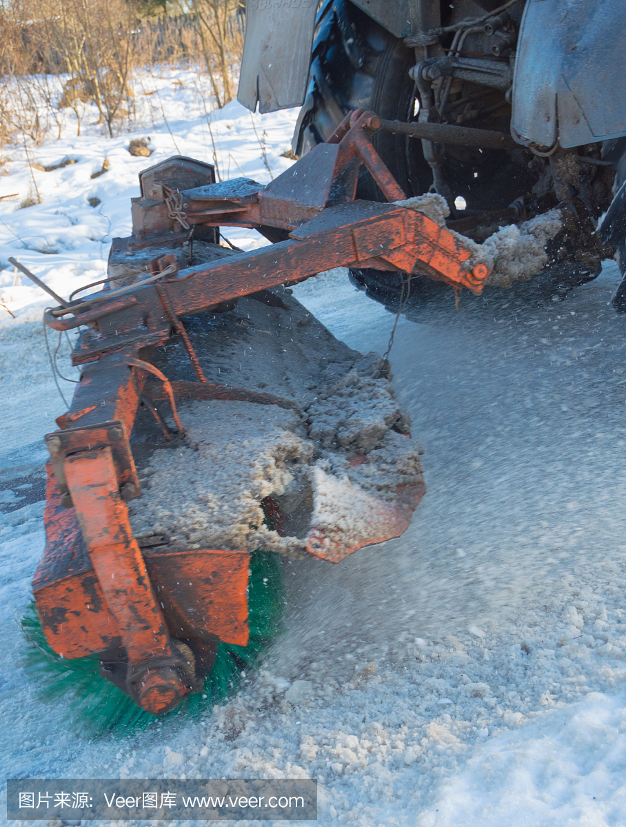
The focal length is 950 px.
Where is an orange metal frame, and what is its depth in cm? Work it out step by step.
Position in the image: (120, 371)
Edge pixels: (66, 656), (360, 110)
Size in pixels = √((360 - 66)² + (656 - 110)²) = 620 px
Actual size ≈ 135.0 cm
Distance = focal length · actual size / size in pixels = 950 · 135.0 / 620 = 206.9 cm
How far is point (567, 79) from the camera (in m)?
2.34
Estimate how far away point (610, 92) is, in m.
2.31
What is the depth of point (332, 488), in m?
2.25
